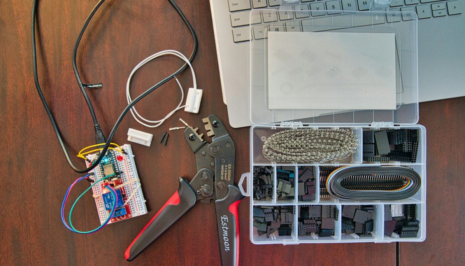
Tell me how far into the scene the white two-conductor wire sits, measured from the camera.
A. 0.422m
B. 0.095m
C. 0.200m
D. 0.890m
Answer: A
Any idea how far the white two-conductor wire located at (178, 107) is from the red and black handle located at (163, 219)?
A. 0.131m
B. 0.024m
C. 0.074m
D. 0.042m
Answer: A
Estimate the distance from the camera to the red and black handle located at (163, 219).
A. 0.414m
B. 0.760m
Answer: A
